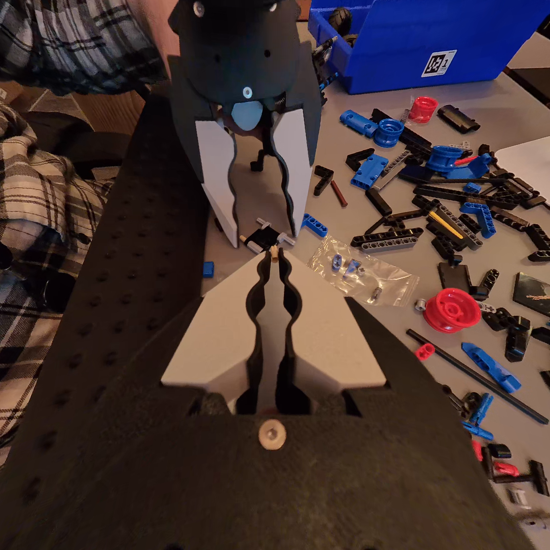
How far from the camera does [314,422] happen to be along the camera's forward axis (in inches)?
2.02

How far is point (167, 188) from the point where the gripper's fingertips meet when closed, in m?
0.157

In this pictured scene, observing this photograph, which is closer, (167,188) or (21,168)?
(21,168)

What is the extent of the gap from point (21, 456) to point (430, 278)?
12.17 inches

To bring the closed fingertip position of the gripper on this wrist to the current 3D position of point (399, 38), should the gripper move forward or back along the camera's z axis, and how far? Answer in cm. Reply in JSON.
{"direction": "forward", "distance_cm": 15.9}

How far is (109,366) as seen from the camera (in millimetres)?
153

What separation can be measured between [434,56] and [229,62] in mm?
386

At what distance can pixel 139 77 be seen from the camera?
0.257 meters

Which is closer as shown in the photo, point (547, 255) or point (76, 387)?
point (76, 387)

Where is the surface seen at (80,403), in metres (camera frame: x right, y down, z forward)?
(-0.120, 0.079, 0.142)

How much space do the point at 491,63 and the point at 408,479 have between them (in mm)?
590

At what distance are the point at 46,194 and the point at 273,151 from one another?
174mm

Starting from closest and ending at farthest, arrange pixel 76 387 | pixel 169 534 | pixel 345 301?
pixel 169 534 → pixel 345 301 → pixel 76 387

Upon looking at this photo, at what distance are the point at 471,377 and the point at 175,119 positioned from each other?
0.275 metres

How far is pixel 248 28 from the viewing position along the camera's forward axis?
13.4cm

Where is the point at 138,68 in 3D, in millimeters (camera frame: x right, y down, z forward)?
(-145, -220, 245)

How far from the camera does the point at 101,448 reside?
0.050m

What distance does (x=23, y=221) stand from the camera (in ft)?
0.519

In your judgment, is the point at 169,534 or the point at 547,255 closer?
the point at 169,534

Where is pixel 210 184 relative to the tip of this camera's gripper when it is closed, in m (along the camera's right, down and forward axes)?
(-0.050, -0.055, 0.026)

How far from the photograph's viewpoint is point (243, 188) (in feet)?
0.871

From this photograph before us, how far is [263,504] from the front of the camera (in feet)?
0.132

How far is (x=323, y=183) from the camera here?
258 mm

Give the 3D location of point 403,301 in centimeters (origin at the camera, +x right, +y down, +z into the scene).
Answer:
(10.7, 2.2, 19.2)

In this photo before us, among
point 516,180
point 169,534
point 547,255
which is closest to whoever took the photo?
point 169,534

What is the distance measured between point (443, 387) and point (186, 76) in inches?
10.44

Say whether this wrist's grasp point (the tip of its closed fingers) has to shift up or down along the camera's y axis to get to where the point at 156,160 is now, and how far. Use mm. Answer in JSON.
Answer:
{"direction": "up", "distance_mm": 113}
